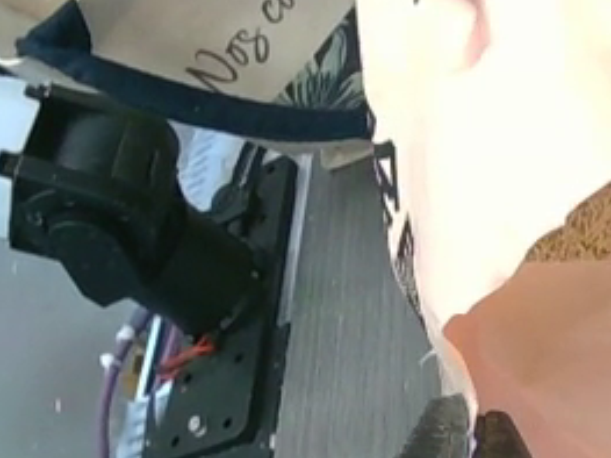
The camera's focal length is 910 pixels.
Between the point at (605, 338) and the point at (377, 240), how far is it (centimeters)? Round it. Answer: Around 36cm.
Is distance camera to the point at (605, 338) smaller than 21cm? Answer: yep
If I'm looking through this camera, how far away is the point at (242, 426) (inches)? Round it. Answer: Looks like 19in.
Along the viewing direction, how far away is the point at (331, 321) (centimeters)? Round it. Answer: It's roughly 49cm from the lens.
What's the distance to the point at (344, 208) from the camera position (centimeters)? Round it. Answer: About 54cm.
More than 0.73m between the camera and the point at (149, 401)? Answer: nope
